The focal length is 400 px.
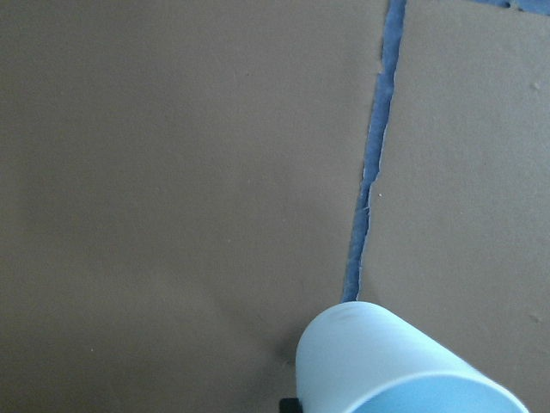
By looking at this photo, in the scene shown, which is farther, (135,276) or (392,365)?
(135,276)

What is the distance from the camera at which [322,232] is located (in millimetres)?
209

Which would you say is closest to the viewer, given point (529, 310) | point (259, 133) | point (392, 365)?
point (392, 365)

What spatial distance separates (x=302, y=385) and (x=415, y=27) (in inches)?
7.02

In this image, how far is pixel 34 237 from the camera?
0.20 meters

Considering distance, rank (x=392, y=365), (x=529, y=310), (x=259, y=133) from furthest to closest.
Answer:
(x=529, y=310) > (x=259, y=133) > (x=392, y=365)

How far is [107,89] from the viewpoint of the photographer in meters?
0.19

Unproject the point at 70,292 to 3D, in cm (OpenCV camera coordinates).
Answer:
(-10.4, 4.2, 20.3)

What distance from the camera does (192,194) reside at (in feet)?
0.66

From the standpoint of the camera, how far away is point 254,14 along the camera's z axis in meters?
0.19

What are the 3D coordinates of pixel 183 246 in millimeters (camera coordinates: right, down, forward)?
(-47, 19, 205)

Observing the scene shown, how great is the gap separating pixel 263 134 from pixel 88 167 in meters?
0.09

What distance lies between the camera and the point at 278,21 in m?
0.20

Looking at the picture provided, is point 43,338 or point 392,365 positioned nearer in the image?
point 392,365

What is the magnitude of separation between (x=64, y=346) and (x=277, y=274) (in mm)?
116

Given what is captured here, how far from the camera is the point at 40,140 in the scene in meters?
0.19

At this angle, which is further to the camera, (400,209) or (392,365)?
(400,209)

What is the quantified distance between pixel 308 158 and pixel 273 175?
0.02 m

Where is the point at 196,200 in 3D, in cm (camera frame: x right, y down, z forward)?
(-4.0, -0.4, 20.3)

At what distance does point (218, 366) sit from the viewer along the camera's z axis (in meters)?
0.21

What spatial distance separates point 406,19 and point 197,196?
138 mm

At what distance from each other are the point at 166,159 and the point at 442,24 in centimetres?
15.4

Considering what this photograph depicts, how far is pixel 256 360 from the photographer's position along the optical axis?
8.43 inches
